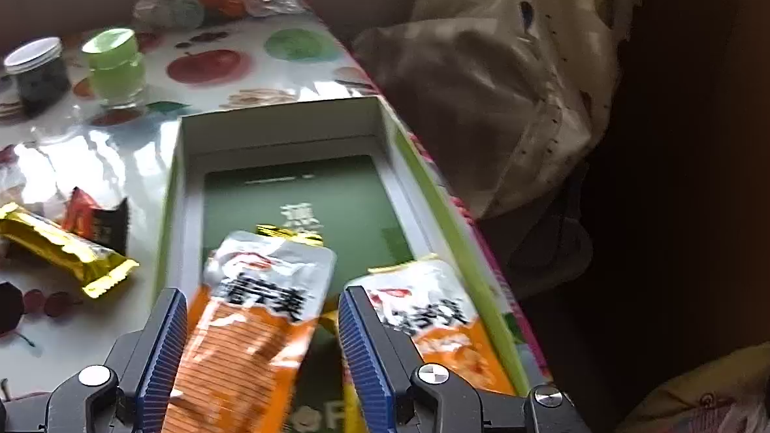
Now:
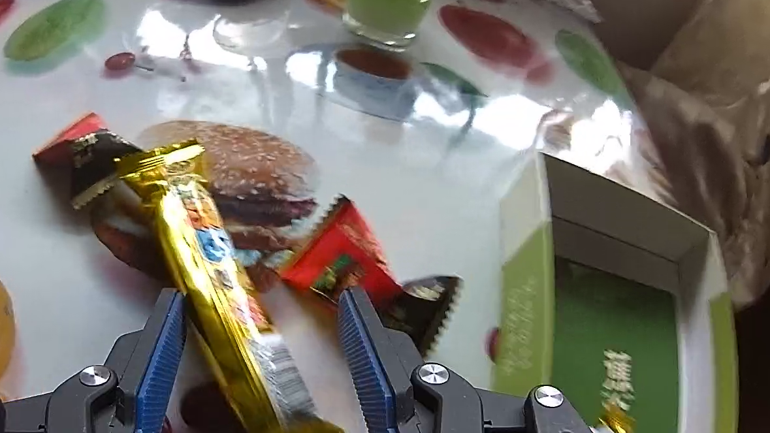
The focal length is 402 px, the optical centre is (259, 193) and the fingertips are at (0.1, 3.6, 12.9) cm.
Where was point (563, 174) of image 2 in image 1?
[206, 122]
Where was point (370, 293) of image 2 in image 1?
[89, 220]
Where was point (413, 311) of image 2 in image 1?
[106, 219]
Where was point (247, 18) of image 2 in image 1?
[46, 121]
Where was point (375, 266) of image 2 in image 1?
[90, 207]
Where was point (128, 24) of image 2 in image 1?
out of view
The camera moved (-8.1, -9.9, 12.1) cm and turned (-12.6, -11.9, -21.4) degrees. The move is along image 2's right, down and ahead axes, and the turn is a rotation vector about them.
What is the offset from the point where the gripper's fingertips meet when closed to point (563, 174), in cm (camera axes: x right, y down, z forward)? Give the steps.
Same point in image 1: (206, 122)
Lens distortion: too large to triangulate
Depth ~ 13.8 cm
Right of the camera ~ 13.2 cm
Down from the camera ~ -0.8 cm
Offset = (right, down, depth) - fingertips = (13.2, -0.8, 13.8) - (0.1, 3.6, 12.9) = (13.1, -4.4, 0.9) cm
Would closing now pinch that exact spot? no
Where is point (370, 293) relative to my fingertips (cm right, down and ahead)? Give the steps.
Same point in image 1: (89, 220)
Lens distortion: small
Without the rotation = (89, 220) rotated by (12.6, 11.9, 21.4) degrees = (194, 87)
Parallax in y = 87 - 293 = -206 px
Pixels from centre = 87 - 193 = -106 px
Depth = (focal length * move down - pixels from centre * move ahead) / parallax = (402 * (-9.9) - (-106) * 12.1) / (-206) = (-3979.8 - (-1282.6)) / (-206) = -2697.2 / (-206) = 13.1 cm
Right of the camera ~ 3.8 cm
Down from the camera ~ 3.4 cm
Offset = (right, down, depth) - fingertips = (3.8, 3.4, 13.1) - (0.1, 3.6, 12.9) = (3.7, -0.2, 0.2) cm
Would closing now pinch that exact spot? maybe
